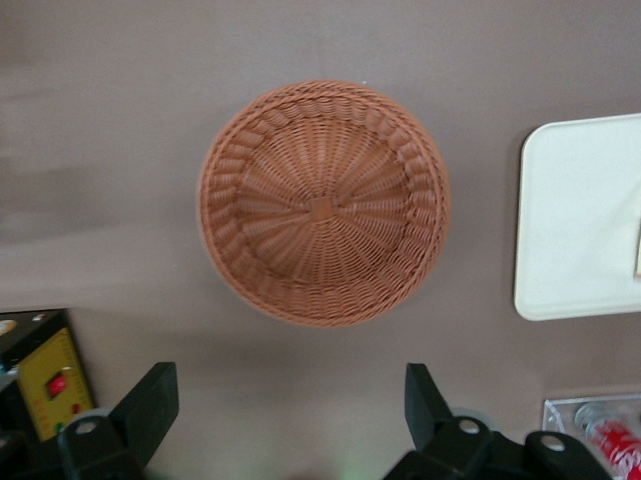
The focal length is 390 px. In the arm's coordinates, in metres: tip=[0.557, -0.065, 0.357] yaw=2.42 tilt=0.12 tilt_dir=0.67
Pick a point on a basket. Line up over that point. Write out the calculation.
Basket: pixel (323, 205)
Going straight down, the gripper lands at: (317, 210)
Error right in the picture ≈ 0.007 m
Error up in the picture ≈ 0.006 m
Picture right, in the arm's axes = (cos(yaw), sin(yaw)) = (cos(2.42), sin(2.42)) = (-0.751, 0.661)
Picture up, in the arm's axes = (-sin(yaw), cos(yaw)) = (-0.661, -0.751)
Move = error right · picture right + error up · picture up = 0.007 · (-0.751, 0.661) + 0.006 · (-0.661, -0.751) = (-0.009, 0.000) m
Goal = tip + move = (0.557, -0.065) + (-0.009, 0.000) = (0.548, -0.065) m
Length of the move = √((-0.009)² + 0.000²) = 0.009 m
Already lined up (within 0.02 m)? 0.009 < 0.02, so yes
